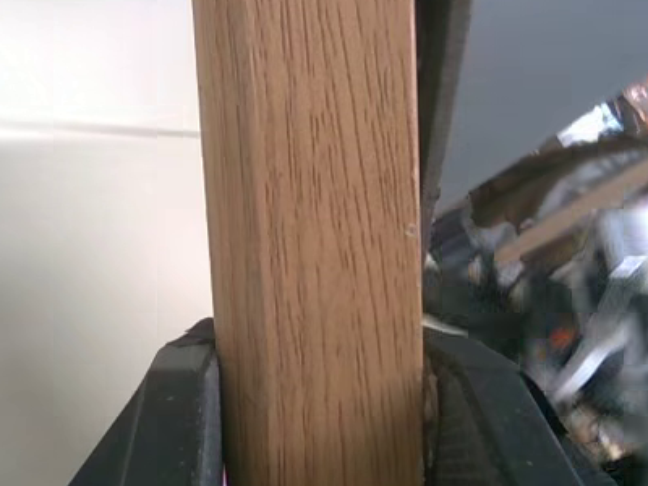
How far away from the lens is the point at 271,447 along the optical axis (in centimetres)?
7.3

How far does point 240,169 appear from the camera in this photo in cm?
8.0

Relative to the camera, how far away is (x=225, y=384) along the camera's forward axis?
0.270ft

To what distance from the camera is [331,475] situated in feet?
0.247

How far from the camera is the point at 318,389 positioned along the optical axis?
0.246ft

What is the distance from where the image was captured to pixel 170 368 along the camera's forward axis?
7.7 centimetres

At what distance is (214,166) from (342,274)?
0.080 ft

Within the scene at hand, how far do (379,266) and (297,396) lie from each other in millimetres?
19

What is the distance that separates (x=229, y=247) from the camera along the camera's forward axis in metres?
0.083

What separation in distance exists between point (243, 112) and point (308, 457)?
0.042 m

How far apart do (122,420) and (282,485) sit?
2.1 centimetres

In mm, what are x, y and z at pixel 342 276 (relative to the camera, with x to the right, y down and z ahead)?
(2, 4, 77)

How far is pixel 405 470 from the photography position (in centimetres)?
7.8

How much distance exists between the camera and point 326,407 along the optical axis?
75 mm

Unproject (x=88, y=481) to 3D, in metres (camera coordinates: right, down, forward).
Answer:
(-0.023, 0.024, 0.060)

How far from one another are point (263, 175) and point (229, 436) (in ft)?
0.111

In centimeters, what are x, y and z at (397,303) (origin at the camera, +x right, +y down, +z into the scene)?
(0.9, 0.7, 7.9)
